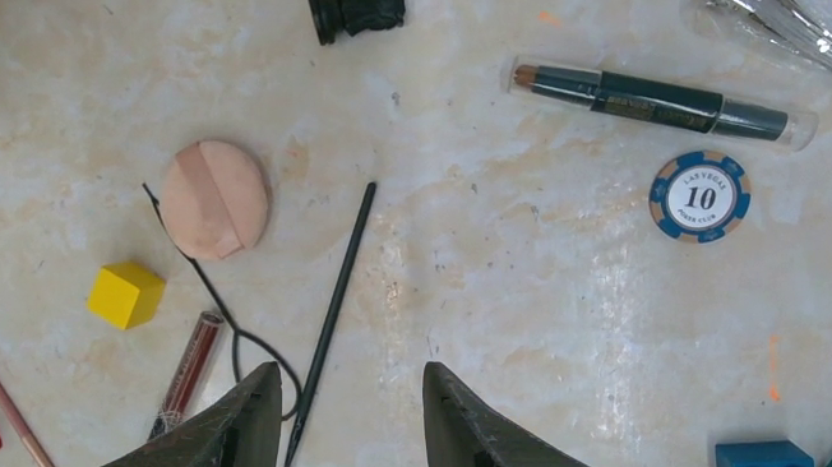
Question: In three-dimensional space, how far apart are the poker chip at 699,197 and the peach round puff at 216,199? (in millimeters)
Answer: 224 mm or so.

Question: wondering how long the capped dark pencil at 655,103 is
(in millimeters)
Answer: 126 mm or so.

Question: Hey, how wide's the capped dark pencil at 655,103? (in millimeters)
Answer: 17 mm wide.

Question: Find which of the capped dark pencil at 655,103 and the thin black stick lies farther from the camera.
Answer: It would be the thin black stick.

Question: farther from camera: the red-brown pencil at 14,414 or the peach round puff?
Answer: The red-brown pencil is the farther one.

